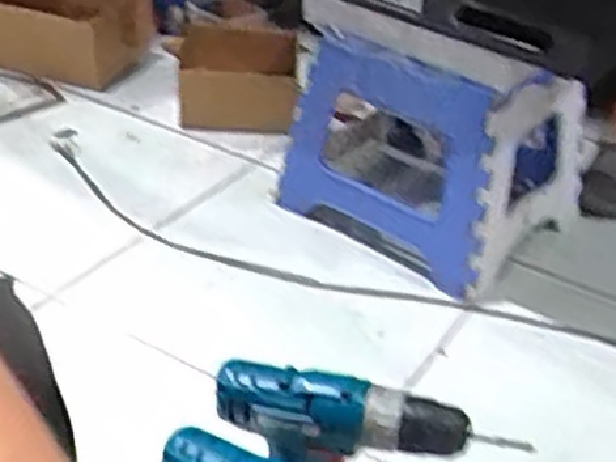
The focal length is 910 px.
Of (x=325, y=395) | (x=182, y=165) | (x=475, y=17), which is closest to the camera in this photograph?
(x=325, y=395)

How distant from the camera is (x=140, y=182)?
49.61 inches

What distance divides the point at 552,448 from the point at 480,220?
0.922 ft

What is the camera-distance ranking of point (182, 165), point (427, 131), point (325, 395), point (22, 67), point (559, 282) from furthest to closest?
point (22, 67) → point (182, 165) → point (559, 282) → point (427, 131) → point (325, 395)

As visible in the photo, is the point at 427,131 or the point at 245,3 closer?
the point at 427,131

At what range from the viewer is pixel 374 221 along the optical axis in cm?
114.6

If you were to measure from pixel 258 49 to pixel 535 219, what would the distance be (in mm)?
545

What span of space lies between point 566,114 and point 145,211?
565 millimetres

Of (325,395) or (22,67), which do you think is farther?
(22,67)

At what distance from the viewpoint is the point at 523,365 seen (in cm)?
100.9

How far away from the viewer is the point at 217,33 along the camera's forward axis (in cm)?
156.8

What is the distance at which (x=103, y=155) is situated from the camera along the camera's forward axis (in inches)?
52.38

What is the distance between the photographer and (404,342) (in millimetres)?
1030

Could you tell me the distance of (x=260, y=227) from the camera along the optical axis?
3.945 feet

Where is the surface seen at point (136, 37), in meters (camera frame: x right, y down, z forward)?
(-0.293, -0.332, 1.589)

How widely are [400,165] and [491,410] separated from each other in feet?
1.559

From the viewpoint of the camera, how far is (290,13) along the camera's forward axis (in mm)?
1569

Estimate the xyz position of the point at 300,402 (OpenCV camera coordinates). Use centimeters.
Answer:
(-0.6, 12.2, 65.0)

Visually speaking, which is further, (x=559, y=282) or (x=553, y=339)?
(x=559, y=282)

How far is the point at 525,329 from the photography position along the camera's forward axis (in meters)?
1.056

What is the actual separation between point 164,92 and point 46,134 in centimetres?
18.7

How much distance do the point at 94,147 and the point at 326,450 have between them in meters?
0.803

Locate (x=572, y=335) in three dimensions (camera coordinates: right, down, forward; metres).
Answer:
(0.310, 0.123, 1.058)
